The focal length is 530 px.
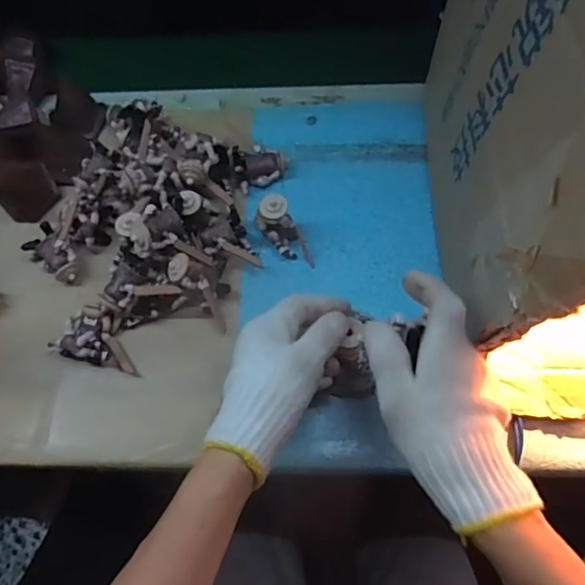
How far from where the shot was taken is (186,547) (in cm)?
34.1

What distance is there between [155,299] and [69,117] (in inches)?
10.10

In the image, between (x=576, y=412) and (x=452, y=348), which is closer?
(x=452, y=348)

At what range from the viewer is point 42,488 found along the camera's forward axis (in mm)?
621

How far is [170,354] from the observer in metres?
0.515

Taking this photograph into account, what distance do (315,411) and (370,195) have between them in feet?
0.779

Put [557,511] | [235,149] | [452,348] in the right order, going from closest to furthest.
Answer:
[452,348] → [235,149] → [557,511]

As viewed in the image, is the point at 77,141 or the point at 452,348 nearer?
the point at 452,348

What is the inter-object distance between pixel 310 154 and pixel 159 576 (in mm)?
437

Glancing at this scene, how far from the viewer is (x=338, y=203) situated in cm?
57.2

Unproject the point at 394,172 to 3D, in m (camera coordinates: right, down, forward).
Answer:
(0.111, -0.131, 0.585)

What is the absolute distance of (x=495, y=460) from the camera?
1.111 ft

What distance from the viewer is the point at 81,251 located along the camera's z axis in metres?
0.547

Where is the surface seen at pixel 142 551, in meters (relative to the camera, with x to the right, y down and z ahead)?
(-0.098, 0.169, 0.350)

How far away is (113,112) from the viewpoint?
1.963ft

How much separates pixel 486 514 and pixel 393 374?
0.101 m

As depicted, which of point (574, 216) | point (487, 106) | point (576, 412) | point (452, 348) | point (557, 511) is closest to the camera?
point (574, 216)

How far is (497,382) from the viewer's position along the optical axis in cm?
45.7

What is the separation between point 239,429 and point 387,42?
1.925 ft

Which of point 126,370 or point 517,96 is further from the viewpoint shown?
point 126,370

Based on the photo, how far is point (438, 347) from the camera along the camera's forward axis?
361 mm

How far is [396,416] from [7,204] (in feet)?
1.533

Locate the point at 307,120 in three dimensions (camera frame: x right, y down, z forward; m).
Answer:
(0.017, -0.202, 0.621)
